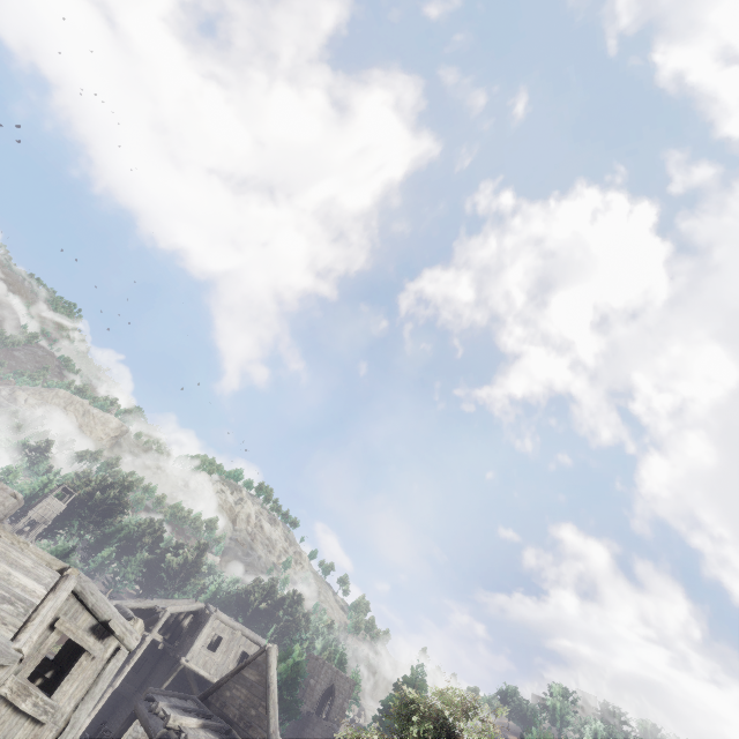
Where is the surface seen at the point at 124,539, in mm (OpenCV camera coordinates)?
(-48850, 33908, 73562)

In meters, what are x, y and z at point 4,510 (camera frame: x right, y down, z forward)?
(-30.32, 11.74, 30.66)

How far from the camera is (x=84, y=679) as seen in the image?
8953 mm

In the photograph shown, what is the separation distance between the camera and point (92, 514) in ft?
224

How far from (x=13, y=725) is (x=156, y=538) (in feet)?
257

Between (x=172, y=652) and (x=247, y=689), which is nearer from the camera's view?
(x=247, y=689)

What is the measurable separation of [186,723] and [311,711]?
33.9 meters

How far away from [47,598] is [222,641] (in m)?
21.7

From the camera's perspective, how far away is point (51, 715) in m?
8.39

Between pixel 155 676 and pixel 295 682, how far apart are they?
10.4 metres

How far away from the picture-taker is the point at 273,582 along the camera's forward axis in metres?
78.1

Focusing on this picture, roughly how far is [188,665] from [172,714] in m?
11.2

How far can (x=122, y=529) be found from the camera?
2928 inches

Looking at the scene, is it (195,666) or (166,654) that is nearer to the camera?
(195,666)

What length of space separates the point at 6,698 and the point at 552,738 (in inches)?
1584

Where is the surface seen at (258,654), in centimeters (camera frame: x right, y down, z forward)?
(-531, 1355, 1759)

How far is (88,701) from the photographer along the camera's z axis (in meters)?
8.81

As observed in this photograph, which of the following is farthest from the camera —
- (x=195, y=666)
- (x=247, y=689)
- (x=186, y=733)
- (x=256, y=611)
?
(x=256, y=611)

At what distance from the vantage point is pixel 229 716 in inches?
631

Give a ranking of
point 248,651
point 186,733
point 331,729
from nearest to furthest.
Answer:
1. point 186,733
2. point 248,651
3. point 331,729

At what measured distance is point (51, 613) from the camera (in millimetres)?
8070

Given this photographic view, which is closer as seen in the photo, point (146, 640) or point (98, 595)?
point (98, 595)

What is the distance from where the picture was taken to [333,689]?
41.8 m
